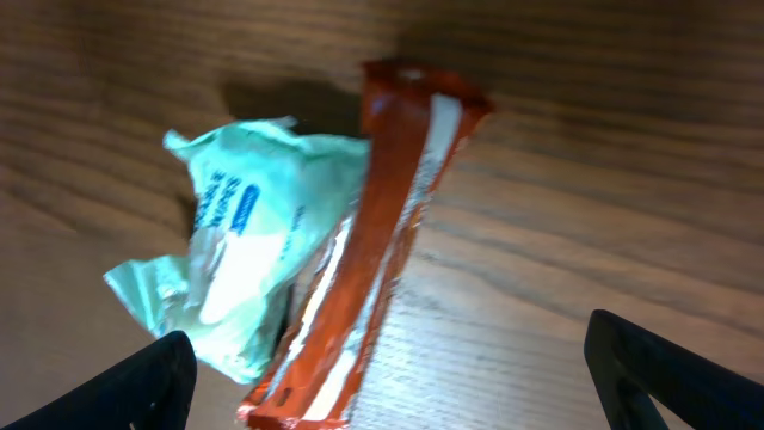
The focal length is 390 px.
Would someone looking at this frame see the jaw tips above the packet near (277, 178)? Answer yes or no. no
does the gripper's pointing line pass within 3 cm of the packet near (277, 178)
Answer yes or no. no
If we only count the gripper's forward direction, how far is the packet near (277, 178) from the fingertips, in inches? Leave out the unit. 2.1
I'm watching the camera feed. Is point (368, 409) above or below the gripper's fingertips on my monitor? below
